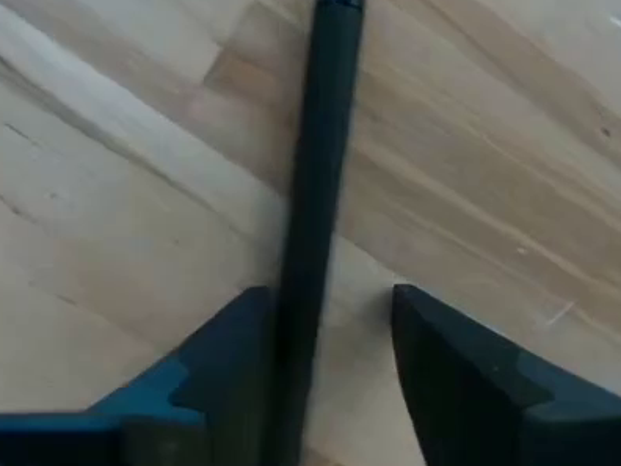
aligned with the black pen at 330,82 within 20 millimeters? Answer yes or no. no
